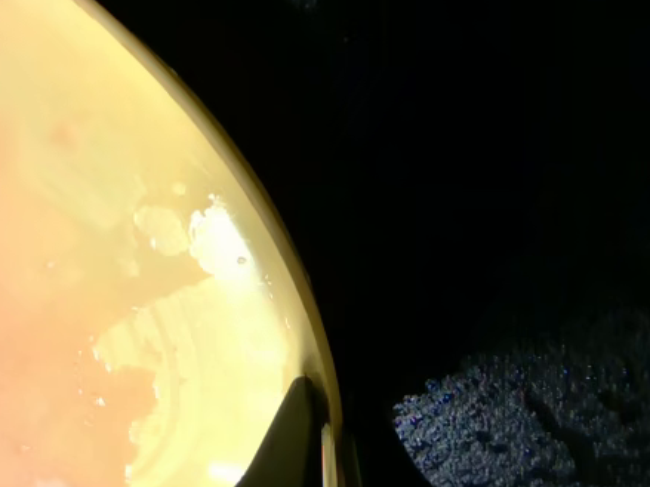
Need to know the nearer one: the point at (x=573, y=323) or the point at (x=182, y=475). Answer in JSON.
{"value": "point at (x=573, y=323)"}
Estimate the camera's range to the point at (x=311, y=321). In metres, please. Answer in JSON.
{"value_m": 0.086}
How far is the point at (x=79, y=311) from me, looking through this camera? In metres, please. Answer in JSON.
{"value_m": 0.101}
depth of the point at (x=36, y=237)
In metres, please. Answer in JSON.
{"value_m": 0.096}
Camera-to-point at (x=452, y=427) range? In metres, please. Answer in JSON.
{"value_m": 0.101}
Give me the depth of the point at (x=79, y=224). In metres, please. Answer in JSON.
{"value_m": 0.092}
How far from the point at (x=79, y=311) is the point at (x=79, y=224)? In metres, please. Answer in JSON.
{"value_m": 0.021}
